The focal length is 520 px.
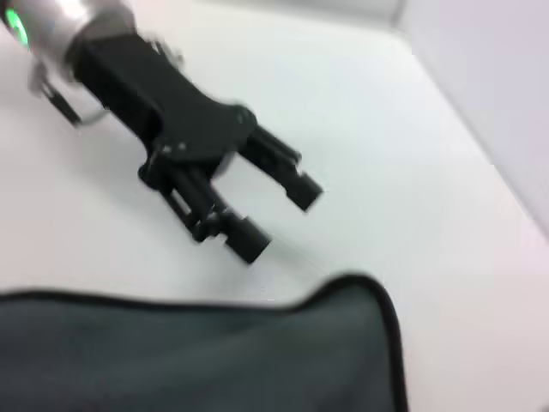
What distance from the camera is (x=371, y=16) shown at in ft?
2.375

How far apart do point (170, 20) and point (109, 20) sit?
257 mm

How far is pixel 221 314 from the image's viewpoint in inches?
13.80

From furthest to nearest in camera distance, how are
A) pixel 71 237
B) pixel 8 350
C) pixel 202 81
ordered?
1. pixel 202 81
2. pixel 71 237
3. pixel 8 350

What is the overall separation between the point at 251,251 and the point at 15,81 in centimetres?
28.2

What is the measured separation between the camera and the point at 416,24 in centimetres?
70.6

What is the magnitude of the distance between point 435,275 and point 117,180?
0.888 ft

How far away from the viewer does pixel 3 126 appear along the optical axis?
39.8 cm

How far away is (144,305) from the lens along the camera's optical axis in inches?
13.32

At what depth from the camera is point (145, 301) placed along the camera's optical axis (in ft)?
1.117

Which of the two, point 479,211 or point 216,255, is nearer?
point 216,255

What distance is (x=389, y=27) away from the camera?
729 millimetres

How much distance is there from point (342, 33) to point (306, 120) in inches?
8.03

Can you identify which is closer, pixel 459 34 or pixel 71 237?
pixel 71 237

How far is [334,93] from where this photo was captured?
1.896 feet

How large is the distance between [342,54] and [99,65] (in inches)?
15.45

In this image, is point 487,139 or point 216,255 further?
point 487,139

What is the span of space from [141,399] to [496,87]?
499 millimetres

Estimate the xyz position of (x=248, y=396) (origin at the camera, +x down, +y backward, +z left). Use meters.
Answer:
(0.115, -0.318, 0.019)

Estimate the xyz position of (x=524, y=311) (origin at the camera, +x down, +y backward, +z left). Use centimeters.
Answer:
(8.8, -44.5, -20.7)

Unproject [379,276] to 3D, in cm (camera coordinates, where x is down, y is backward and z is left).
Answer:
(5.6, -42.1, -8.0)

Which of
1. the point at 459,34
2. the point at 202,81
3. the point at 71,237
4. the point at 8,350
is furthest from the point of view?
the point at 459,34

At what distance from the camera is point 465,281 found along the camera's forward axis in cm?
44.6
